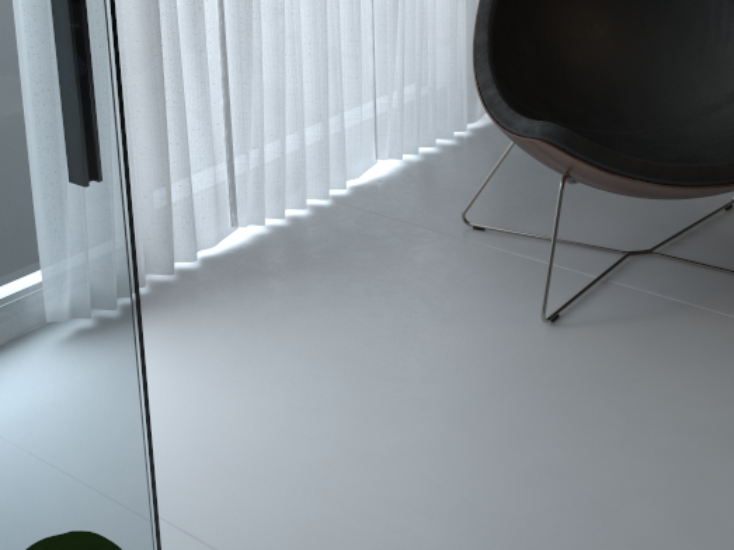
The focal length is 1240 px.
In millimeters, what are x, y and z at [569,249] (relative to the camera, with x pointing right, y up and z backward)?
(509, 70, -3203)

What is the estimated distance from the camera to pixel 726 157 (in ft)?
9.52

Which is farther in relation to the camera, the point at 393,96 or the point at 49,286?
the point at 393,96

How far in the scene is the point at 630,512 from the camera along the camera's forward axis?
88.0 inches

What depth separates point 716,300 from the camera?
294cm

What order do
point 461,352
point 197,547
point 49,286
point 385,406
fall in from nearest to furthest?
1. point 49,286
2. point 197,547
3. point 385,406
4. point 461,352

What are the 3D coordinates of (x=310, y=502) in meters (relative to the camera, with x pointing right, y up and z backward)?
(-0.10, -0.40, -2.26)

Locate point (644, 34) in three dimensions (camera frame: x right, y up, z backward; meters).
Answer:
(0.72, 0.62, -3.22)

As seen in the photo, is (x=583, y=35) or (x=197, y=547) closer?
(x=197, y=547)

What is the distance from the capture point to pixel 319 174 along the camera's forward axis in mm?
3465

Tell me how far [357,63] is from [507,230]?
636 millimetres

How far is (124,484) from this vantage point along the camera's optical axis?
1499mm

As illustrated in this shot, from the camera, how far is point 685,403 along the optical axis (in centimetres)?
255

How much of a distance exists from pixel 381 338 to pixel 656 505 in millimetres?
756

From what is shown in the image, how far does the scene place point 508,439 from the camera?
8.00 ft

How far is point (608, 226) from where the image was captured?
131 inches

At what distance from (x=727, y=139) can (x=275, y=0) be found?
1.16 metres

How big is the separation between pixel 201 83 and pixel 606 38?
1.06 metres

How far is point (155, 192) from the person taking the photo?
2.98 meters

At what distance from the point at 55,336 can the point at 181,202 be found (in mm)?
1745

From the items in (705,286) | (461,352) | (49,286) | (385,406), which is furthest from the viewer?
(705,286)

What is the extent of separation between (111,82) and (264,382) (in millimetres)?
1392

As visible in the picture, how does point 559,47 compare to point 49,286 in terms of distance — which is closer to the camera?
point 49,286
